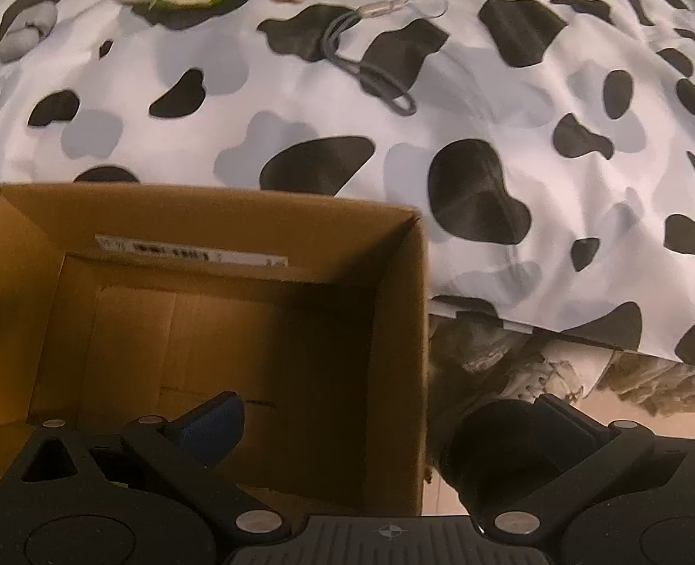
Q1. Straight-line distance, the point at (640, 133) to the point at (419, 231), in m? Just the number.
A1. 0.208

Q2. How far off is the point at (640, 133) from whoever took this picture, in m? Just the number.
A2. 0.255

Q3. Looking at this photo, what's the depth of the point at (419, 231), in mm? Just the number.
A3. 193

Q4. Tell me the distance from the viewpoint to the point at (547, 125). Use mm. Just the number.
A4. 238

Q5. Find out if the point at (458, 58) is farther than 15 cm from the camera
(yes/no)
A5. Yes.

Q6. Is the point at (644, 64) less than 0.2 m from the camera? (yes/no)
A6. No.

